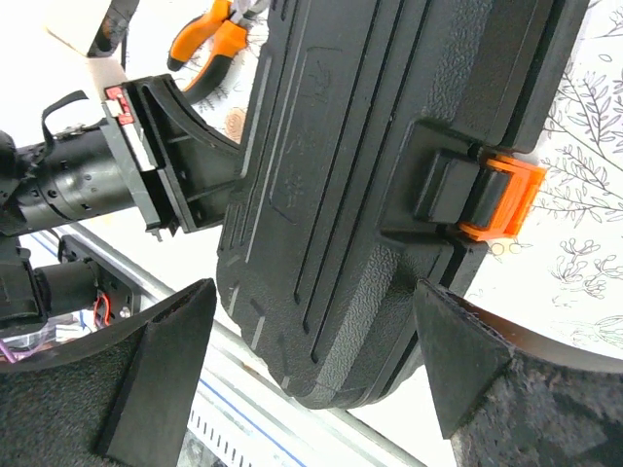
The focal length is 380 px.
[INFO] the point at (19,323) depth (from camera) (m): 0.393
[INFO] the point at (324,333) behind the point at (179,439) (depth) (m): 0.059
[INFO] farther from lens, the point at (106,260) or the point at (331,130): point at (106,260)
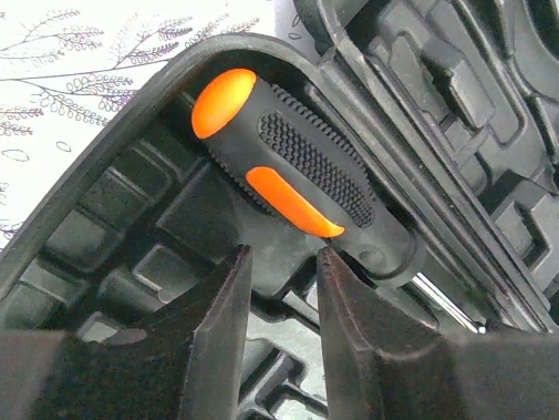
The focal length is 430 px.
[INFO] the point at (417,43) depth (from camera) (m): 0.151
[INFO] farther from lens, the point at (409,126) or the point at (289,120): point at (409,126)
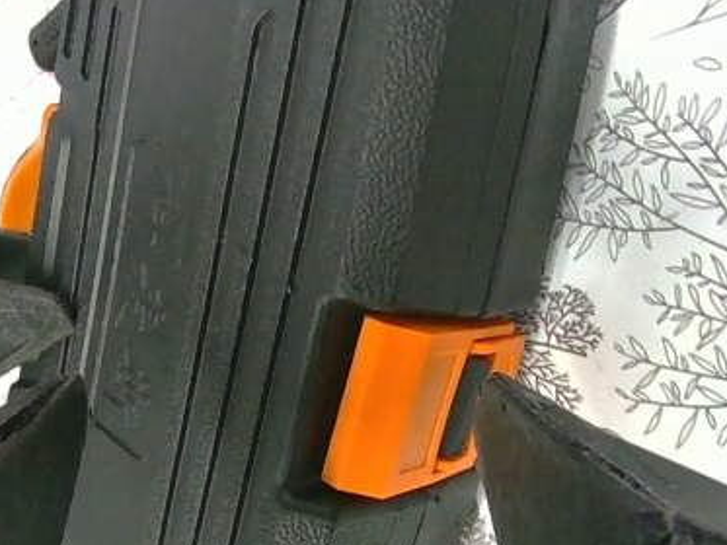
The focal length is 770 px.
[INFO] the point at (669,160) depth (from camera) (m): 0.173
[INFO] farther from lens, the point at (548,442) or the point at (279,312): point at (279,312)
